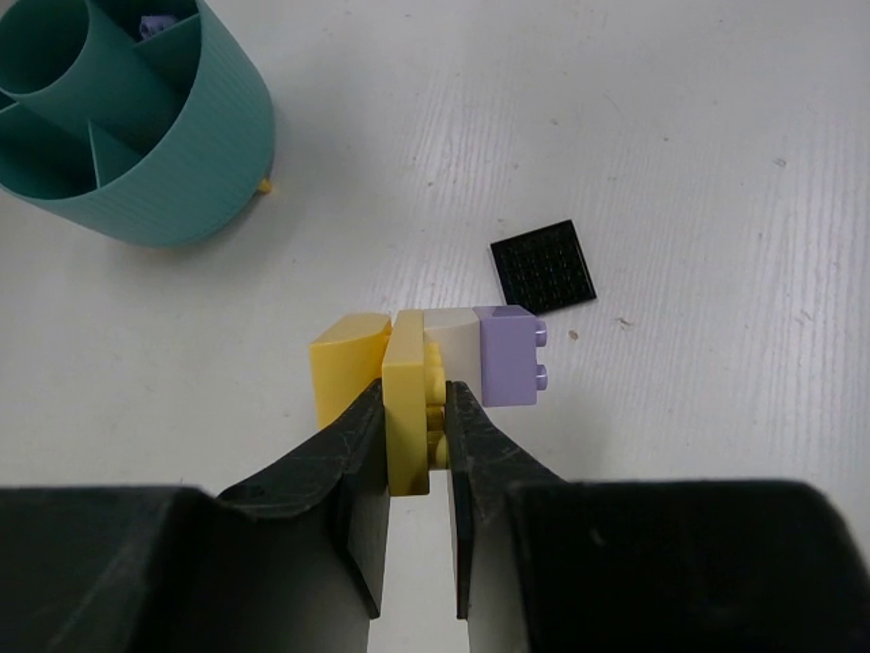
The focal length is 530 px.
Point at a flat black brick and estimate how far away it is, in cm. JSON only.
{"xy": [544, 265], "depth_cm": 29.6}
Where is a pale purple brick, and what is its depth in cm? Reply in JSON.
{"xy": [513, 357], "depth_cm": 18.1}
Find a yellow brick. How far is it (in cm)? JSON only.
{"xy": [409, 395], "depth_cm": 11.7}
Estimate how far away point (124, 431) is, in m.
0.339
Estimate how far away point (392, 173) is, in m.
0.332
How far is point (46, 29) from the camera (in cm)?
27.7
